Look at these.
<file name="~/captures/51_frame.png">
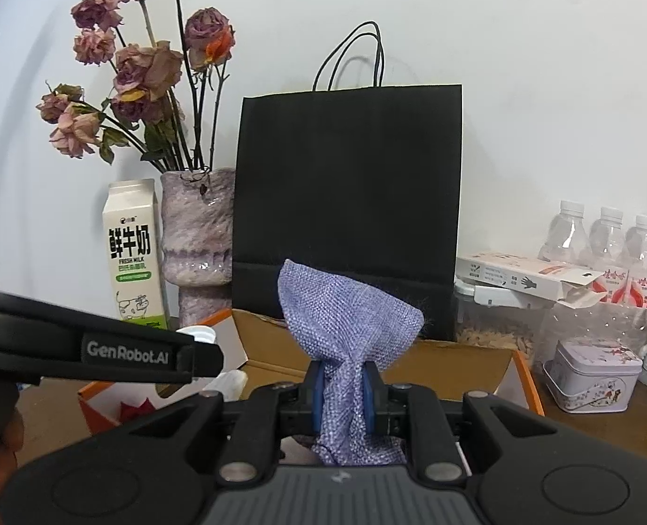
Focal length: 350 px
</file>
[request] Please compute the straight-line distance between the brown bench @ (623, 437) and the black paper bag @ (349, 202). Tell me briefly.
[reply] Somewhere around 39.0 centimetres.
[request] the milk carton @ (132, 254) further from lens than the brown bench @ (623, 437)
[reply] Yes.
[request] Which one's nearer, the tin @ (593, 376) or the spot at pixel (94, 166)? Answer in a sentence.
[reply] The tin @ (593, 376) is the nearer one.
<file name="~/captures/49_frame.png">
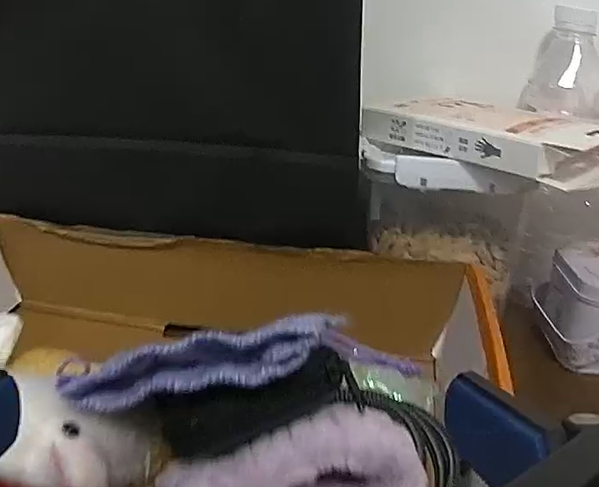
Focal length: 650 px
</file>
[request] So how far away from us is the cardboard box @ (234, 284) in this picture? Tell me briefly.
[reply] Somewhere near 40.7 centimetres.
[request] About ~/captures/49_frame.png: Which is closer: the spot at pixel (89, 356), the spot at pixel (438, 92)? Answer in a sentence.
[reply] That's the spot at pixel (89, 356).
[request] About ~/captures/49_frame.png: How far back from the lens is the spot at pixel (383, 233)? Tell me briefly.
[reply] Roughly 41.8 centimetres.
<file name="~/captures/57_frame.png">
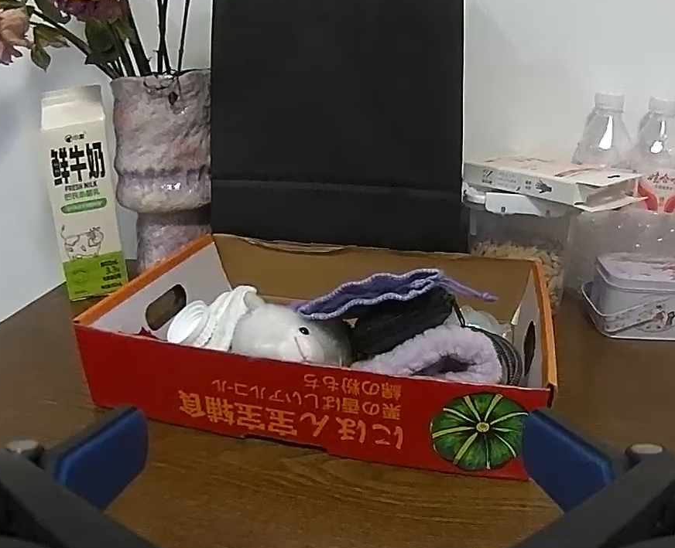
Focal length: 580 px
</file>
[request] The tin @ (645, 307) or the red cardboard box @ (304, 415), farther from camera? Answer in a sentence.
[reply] My answer is the tin.
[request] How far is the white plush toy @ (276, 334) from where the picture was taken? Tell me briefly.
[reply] 34.6 centimetres.
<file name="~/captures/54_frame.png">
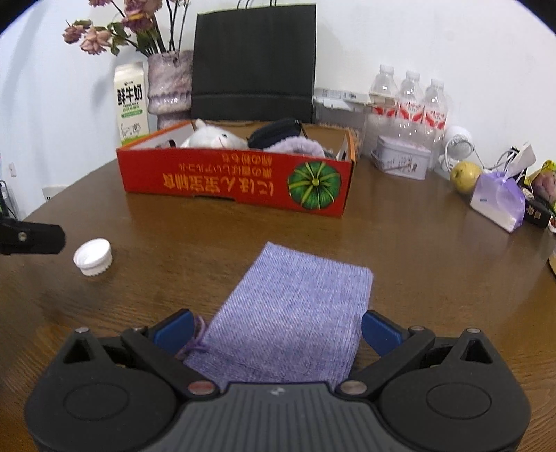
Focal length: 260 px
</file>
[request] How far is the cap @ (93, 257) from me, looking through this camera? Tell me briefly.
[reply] 19.5 centimetres.
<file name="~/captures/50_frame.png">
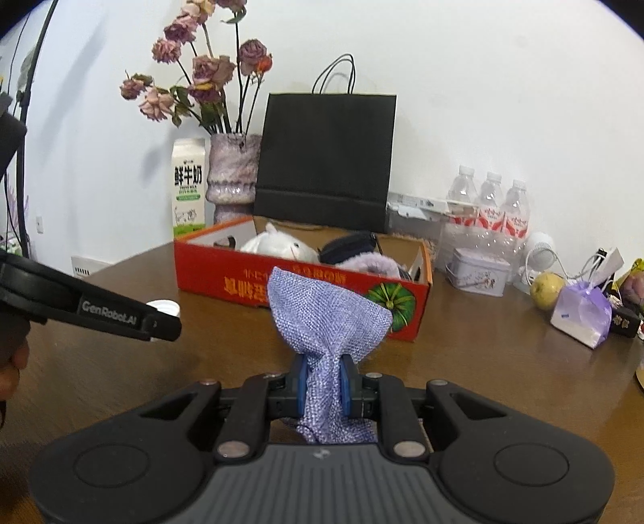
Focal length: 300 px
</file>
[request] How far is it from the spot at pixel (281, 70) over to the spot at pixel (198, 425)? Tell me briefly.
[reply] ~73.2 centimetres
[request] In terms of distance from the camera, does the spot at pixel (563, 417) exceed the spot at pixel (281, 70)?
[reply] No.
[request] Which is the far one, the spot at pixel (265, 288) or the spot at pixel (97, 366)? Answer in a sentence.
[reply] I think the spot at pixel (265, 288).
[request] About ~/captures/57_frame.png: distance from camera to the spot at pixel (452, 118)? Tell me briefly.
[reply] 49.2 centimetres.
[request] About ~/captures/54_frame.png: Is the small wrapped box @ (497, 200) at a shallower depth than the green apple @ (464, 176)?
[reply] Yes.
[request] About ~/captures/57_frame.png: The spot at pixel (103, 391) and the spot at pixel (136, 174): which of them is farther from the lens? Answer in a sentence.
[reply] That's the spot at pixel (136, 174).
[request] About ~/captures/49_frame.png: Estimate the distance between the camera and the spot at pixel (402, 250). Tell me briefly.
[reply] About 41.5 centimetres from the camera.
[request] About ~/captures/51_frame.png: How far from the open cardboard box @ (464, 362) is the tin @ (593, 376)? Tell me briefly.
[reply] Best guess: 15.1 centimetres.
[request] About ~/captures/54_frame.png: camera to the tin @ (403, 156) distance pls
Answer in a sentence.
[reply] It's about 43.0 centimetres away.
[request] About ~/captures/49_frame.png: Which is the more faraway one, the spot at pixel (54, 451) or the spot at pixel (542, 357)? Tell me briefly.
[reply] the spot at pixel (542, 357)
